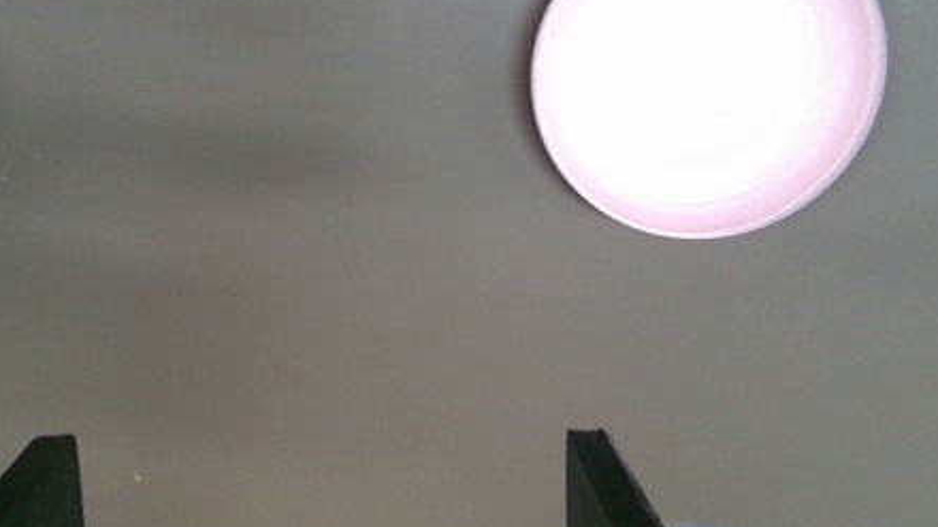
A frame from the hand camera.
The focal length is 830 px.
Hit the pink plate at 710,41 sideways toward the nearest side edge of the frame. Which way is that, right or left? right
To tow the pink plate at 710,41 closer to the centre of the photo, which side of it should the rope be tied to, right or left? left
